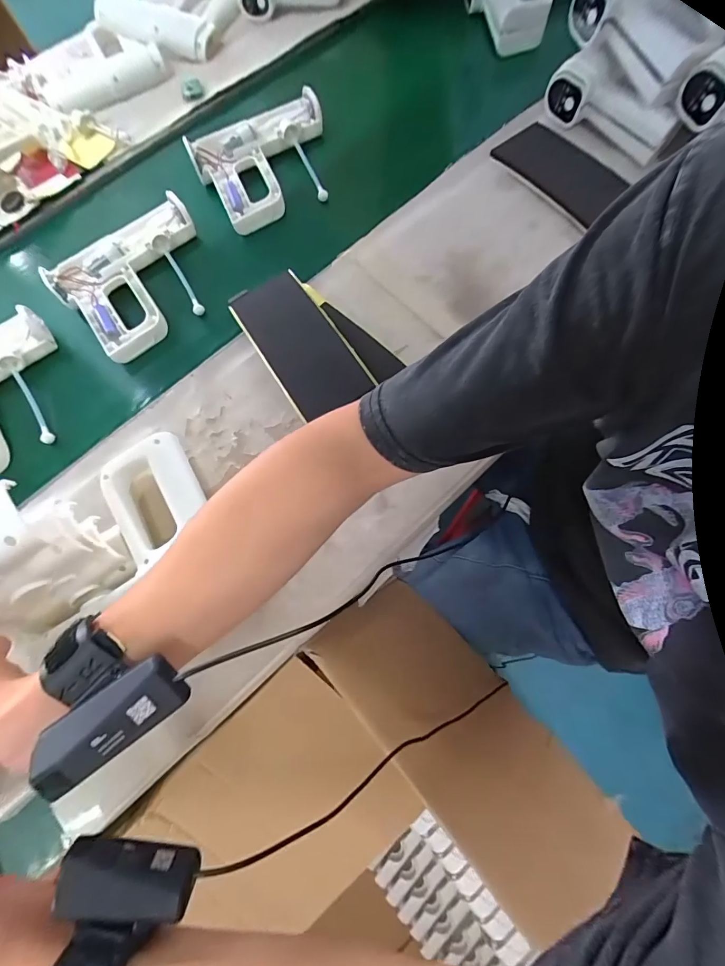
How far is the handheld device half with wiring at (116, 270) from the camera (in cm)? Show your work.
Edge pixels: (51, 292), (187, 209)
Real span ≈ 22.0 cm
Span in the image = √((187 − 51)² + (292 − 209)²) = 159 px
Focal length ≈ 400 px
Distance from the camera = focal length × real span / span in the image = 400 × 22.0 / 159 = 55.3 cm
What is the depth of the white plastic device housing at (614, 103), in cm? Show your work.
Edge pixels: (558, 67), (656, 158)
Real span ≈ 18.3 cm
Span in the image = √((656 − 558)² + (158 − 67)²) = 134 px
Distance from the camera = focal length × real span / span in the image = 400 × 18.3 / 134 = 54.6 cm
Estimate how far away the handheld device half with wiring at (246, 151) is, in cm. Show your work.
Edge pixels: (196, 173), (323, 119)
Real span ≈ 20.7 cm
Span in the image = √((323 − 196)² + (173 − 119)²) = 138 px
Distance from the camera = focal length × real span / span in the image = 400 × 20.7 / 138 = 60.0 cm
